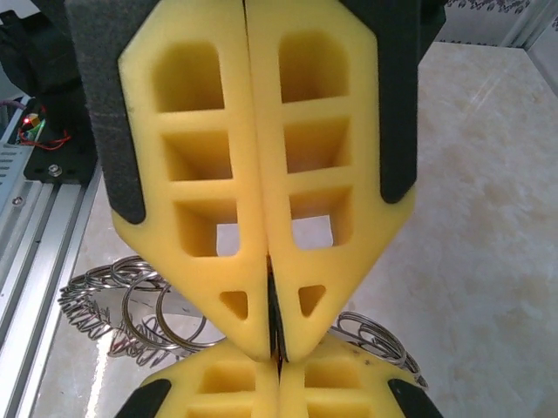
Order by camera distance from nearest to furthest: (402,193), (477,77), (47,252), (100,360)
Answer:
1. (402,193)
2. (100,360)
3. (47,252)
4. (477,77)

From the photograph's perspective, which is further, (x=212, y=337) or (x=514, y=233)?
(x=514, y=233)

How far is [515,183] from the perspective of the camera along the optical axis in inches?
18.42

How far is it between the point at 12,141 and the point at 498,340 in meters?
0.595

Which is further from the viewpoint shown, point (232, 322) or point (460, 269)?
point (460, 269)

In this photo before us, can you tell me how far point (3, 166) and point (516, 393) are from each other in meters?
0.593

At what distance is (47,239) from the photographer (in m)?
0.352

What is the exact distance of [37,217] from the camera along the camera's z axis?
0.364m

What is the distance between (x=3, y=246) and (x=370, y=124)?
1.362ft

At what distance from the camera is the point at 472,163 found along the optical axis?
18.87 inches

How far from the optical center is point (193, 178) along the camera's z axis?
0.066 metres

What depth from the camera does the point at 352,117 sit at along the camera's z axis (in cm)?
5.3

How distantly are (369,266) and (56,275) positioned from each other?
36.5 centimetres

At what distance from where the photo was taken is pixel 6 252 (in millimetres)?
341

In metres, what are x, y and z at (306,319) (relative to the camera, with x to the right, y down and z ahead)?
(0.005, 0.019, 0.062)

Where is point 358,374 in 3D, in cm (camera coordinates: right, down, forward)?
(1.6, 3.2, 6.7)

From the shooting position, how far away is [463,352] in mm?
338

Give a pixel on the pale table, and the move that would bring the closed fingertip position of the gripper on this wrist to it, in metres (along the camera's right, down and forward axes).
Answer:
(488, 174), offset (0.290, -0.088, 0.378)
